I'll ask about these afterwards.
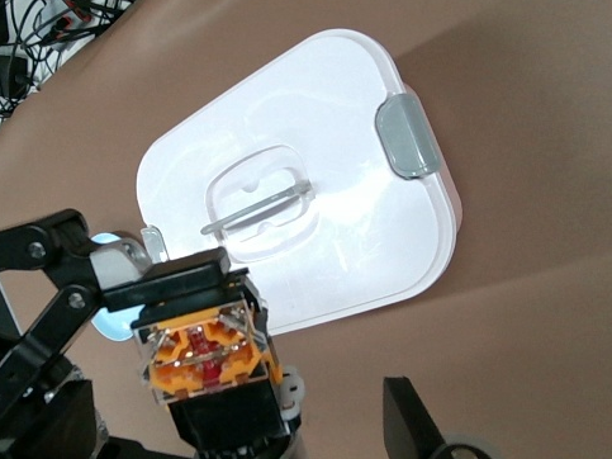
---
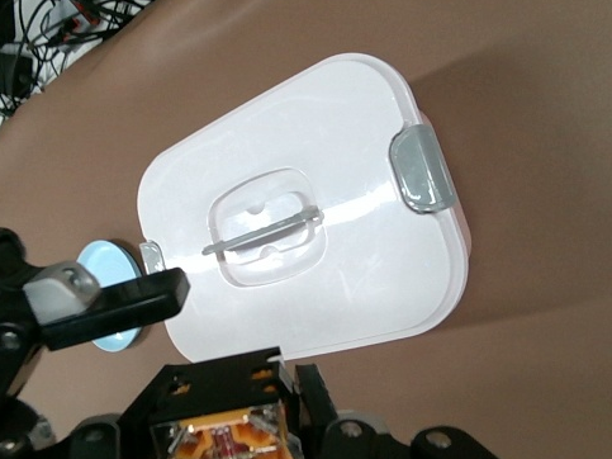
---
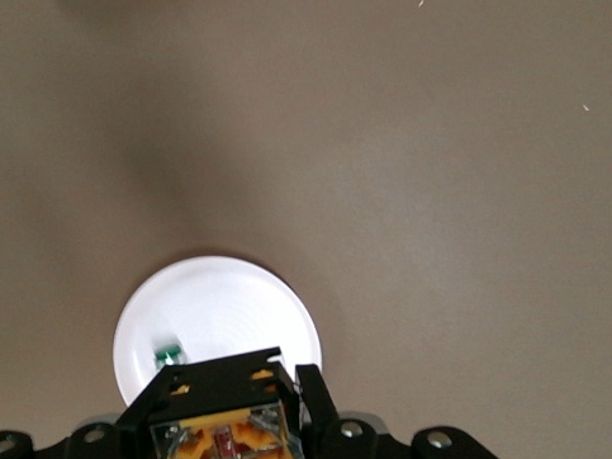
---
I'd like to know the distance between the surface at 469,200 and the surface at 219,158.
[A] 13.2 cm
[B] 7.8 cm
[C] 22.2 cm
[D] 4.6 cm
C
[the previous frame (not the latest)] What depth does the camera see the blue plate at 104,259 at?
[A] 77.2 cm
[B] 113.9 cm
A
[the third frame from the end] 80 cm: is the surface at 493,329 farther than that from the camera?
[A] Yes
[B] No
B
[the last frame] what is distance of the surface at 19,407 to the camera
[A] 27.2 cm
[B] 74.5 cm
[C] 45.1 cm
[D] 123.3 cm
C
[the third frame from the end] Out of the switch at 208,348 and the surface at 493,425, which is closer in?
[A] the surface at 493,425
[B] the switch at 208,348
B
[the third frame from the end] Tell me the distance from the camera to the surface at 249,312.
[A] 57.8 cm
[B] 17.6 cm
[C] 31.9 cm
B
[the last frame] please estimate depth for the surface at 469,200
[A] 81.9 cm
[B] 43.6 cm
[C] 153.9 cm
B
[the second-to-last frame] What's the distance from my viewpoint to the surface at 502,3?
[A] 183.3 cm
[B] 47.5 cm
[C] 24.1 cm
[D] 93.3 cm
B
